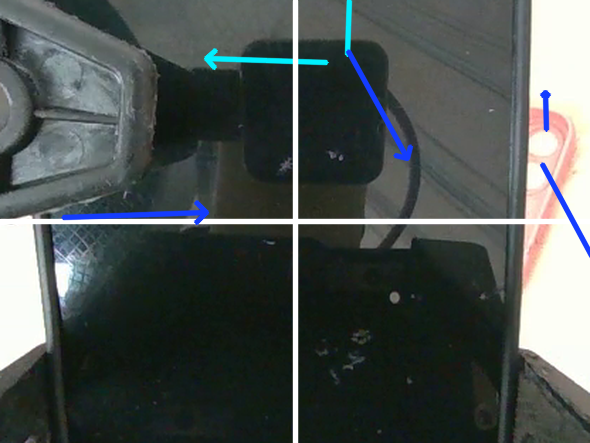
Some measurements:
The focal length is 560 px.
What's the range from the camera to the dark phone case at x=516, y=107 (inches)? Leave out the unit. 3.3
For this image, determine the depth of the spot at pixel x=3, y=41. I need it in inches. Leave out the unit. 2.8
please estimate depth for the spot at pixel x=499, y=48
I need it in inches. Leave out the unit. 3.2
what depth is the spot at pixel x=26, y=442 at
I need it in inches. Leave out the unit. 3.3
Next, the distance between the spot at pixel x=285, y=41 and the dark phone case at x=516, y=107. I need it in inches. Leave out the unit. 1.4
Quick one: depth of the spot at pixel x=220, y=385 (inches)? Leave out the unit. 3.6
